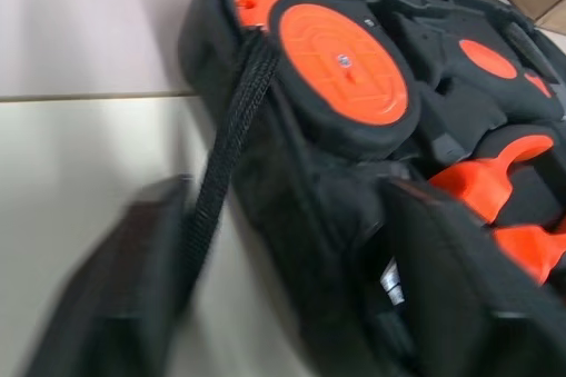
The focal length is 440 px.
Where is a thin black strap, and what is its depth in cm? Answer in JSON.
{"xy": [257, 59], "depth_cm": 10.4}
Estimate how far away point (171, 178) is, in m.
0.110
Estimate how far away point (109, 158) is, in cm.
10.8
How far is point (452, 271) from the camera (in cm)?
7.2
